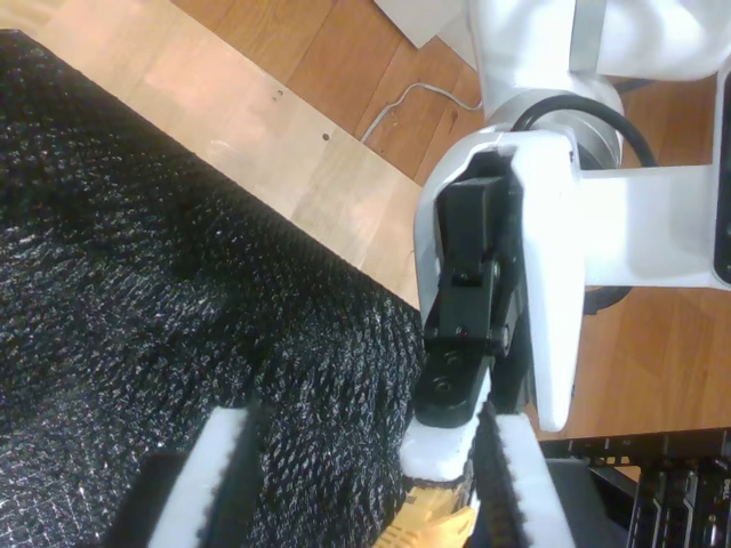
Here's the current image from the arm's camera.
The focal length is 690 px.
**Question:** Of the surface at column 311, row 75 and the surface at column 659, row 422, which lies nearer to the camera?
**Answer:** The surface at column 311, row 75.

**Question:** Estimate how far from the lens the surface at column 8, row 162 is.
**Answer:** 0.465 m.

**Question:** Which is nearer to the camera, would you say: the surface at column 343, row 332 or the surface at column 671, row 299?
**Answer:** The surface at column 343, row 332.

